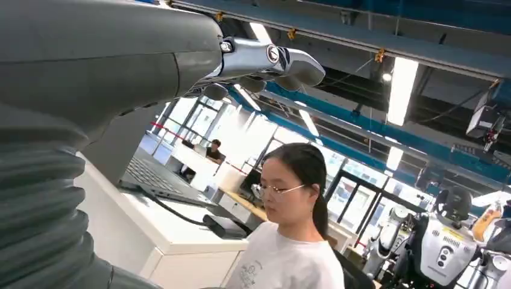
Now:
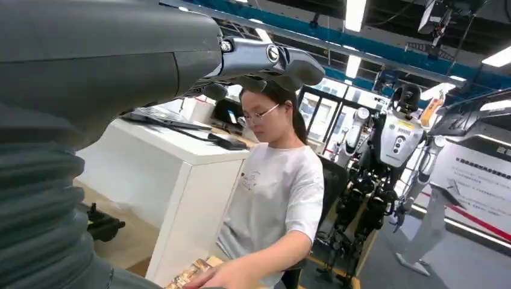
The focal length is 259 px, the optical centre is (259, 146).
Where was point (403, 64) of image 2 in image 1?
[450, 163]
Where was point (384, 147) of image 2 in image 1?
[425, 256]
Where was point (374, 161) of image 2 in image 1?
[413, 271]
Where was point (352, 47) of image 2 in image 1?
[394, 139]
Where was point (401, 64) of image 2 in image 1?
[448, 164]
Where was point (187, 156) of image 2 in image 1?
[160, 242]
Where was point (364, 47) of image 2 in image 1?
[407, 141]
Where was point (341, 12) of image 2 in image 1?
[383, 105]
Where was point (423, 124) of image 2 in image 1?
[476, 237]
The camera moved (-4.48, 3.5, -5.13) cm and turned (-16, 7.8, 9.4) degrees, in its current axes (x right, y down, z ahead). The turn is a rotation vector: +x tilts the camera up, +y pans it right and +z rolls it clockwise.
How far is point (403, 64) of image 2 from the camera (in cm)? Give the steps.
Match in image 1: (450, 163)
Lens distortion: small
Corrected for the turn = (450, 163) rotated by (16, -7.8, -9.4) degrees = (400, 64)
Shift in x = 400 - 403 = -3 px, too small to triangulate
Depth ≈ 303.5 cm
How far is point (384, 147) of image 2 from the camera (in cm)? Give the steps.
Match in image 1: (425, 256)
Lens distortion: small
Corrected for the turn = (425, 256) rotated by (16, -7.8, -9.4) degrees = (379, 152)
Shift in x = 379 - 384 = -5 px, too small to triangulate
Depth ≈ 162.4 cm
